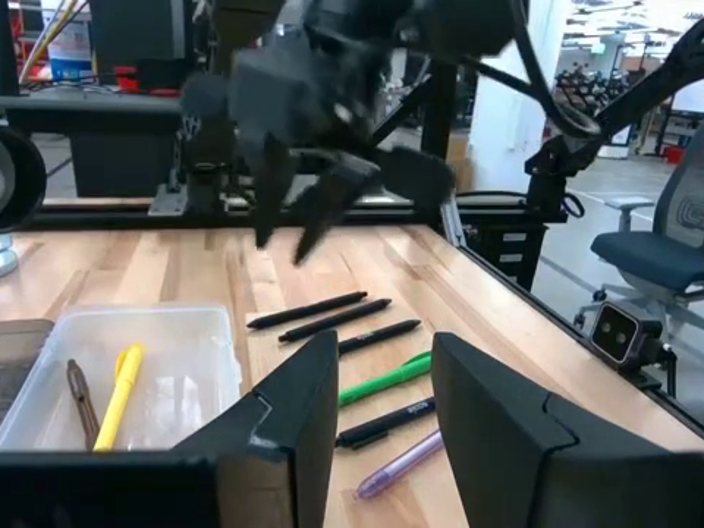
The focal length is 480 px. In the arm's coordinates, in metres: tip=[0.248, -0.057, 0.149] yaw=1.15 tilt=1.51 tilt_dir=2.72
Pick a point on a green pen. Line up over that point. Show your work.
Green pen: pixel (415, 367)
Where the gripper would land: below the image
Gap right in the image ~ 0.064 m
Gap up in the image ~ 0.256 m
Image right, in the arm's axes = (cos(yaw), sin(yaw)) = (cos(1.15), sin(1.15)) = (0.408, 0.913)
Image up, in the arm's axes = (-sin(yaw), cos(yaw)) = (-0.913, 0.408)
Move = gap right * image right + gap up * image up = 0.064 * (0.408, 0.913) + 0.256 * (-0.913, 0.408) = (-0.208, 0.163) m
Goal = tip + move = (0.248, -0.057) + (-0.208, 0.163) = (0.040, 0.106) m
Length of the move = sqrt((-0.208)**2 + 0.163**2) = 0.264 m
Lined up before the move (within 0.02 m)? 0.264 >= 0.02, so no
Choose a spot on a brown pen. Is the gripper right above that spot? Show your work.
Brown pen: pixel (72, 371)
Where the gripper would land: below the image
Gap right in the image ~ -0.208 m
Gap up in the image ~ 0.206 m
Image right, in the arm's axes = (cos(yaw), sin(yaw)) = (cos(1.15), sin(1.15)) = (0.408, 0.913)
Image up, in the arm's axes = (-sin(yaw), cos(yaw)) = (-0.913, 0.408)
Move = gap right * image right + gap up * image up = -0.208 * (0.408, 0.913) + 0.206 * (-0.913, 0.408) = (-0.273, -0.106) m
Goal = tip + move = (0.248, -0.057) + (-0.273, -0.106) = (-0.025, -0.163) m
Length of the move = sqrt((-0.273)**2 + (-0.106)**2) = 0.293 m
Lined up (within 0.02 m)? 0.293 >= 0.02, so no
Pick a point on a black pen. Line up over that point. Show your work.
Black pen: pixel (365, 433)
Where the gripper would land: below the image
Gap right in the image ~ 0.017 m
Gap up in the image ~ 0.174 m
Image right, in the arm's axes = (cos(yaw), sin(yaw)) = (cos(1.15), sin(1.15)) = (0.408, 0.913)
Image up, in the arm's axes = (-sin(yaw), cos(yaw)) = (-0.913, 0.408)
Move = gap right * image right + gap up * image up = 0.017 * (0.408, 0.913) + 0.174 * (-0.913, 0.408) = (-0.152, 0.087) m
Goal = tip + move = (0.248, -0.057) + (-0.152, 0.087) = (0.096, 0.030) m
Length of the move = sqrt((-0.152)**2 + 0.087**2) = 0.175 m
Lined up before the move (within 0.02 m)? 0.175 >= 0.02, so no
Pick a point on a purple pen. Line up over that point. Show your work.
Purple pen: pixel (429, 446)
Where the gripper would land: below the image
Gap right in the image ~ 0.061 m
Gap up in the image ~ 0.161 m
Image right, in the arm's axes = (cos(yaw), sin(yaw)) = (cos(1.15), sin(1.15)) = (0.408, 0.913)
Image up, in the arm's axes = (-sin(yaw), cos(yaw)) = (-0.913, 0.408)
Move = gap right * image right + gap up * image up = 0.061 * (0.408, 0.913) + 0.161 * (-0.913, 0.408) = (-0.122, 0.121) m
Goal = tip + move = (0.248, -0.057) + (-0.122, 0.121) = (0.126, 0.064) m
Length of the move = sqrt((-0.122)**2 + 0.121**2) = 0.172 m
Lined up before the move (within 0.02 m)? 0.172 >= 0.02, so no
